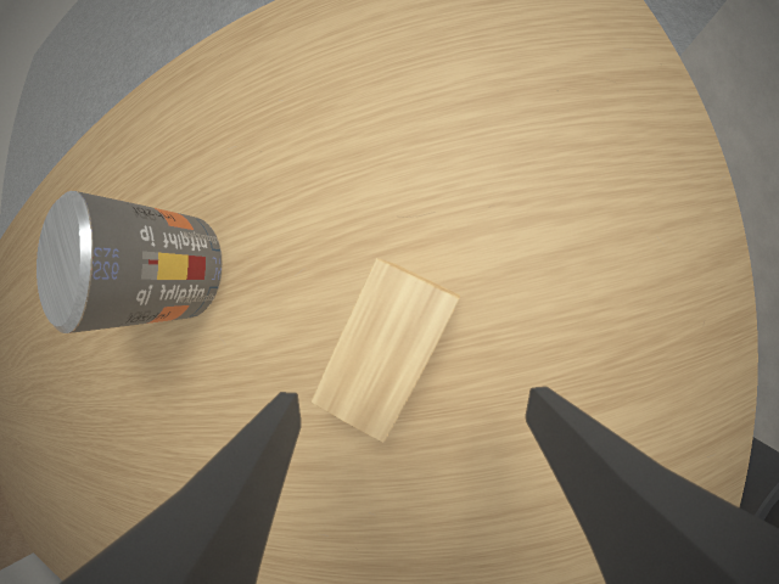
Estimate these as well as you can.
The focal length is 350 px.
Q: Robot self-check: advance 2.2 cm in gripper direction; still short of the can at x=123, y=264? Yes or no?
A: yes
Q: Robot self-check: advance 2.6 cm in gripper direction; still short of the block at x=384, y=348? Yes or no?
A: yes
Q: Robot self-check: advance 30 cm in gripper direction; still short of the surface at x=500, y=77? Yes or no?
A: no
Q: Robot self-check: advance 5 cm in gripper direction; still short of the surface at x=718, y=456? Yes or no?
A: no
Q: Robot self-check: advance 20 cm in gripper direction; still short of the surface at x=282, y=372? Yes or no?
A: no
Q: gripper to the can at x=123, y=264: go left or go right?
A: left
